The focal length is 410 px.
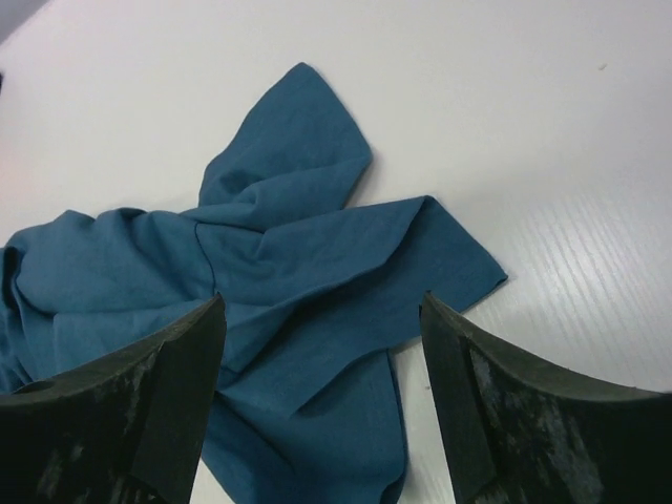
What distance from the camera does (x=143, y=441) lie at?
87 mm

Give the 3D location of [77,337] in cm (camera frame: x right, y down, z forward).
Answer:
(-16.8, 5.4, 26.2)

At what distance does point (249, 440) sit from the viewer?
0.223 metres

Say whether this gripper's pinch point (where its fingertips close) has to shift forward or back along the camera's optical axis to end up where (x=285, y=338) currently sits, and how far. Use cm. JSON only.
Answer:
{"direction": "forward", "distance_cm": 7.9}

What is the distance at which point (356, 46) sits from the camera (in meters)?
0.269

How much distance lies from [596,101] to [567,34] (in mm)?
42

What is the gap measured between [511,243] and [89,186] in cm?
36.1

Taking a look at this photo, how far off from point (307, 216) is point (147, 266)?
0.350 ft

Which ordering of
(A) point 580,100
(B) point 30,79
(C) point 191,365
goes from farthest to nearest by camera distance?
(B) point 30,79
(A) point 580,100
(C) point 191,365

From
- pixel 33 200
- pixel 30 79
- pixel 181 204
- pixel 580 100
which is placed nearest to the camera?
pixel 580 100

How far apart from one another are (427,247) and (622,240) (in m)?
0.088

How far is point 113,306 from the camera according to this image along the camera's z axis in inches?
10.39

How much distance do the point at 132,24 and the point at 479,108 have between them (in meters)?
0.354

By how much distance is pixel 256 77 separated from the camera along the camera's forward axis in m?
0.304

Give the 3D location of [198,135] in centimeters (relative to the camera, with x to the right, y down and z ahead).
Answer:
(-10.9, -9.2, 32.0)

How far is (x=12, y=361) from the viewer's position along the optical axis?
0.307 m

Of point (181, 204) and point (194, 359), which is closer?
point (194, 359)

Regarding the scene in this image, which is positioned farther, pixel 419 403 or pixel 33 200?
pixel 33 200

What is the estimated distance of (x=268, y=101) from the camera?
11.11 inches

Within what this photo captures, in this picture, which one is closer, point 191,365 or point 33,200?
point 191,365

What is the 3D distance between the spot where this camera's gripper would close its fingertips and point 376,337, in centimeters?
7.1

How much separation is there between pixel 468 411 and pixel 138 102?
382 millimetres

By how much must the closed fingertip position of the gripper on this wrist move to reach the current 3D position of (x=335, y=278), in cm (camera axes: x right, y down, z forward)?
(0.4, -0.6, 7.8)

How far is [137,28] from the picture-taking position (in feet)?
1.278

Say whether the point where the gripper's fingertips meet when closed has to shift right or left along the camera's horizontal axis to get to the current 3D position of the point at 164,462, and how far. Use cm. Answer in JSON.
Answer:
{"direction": "left", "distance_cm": 3.5}

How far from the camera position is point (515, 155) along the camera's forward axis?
21.1 cm

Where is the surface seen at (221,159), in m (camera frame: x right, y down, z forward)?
(-0.082, -0.066, 0.287)
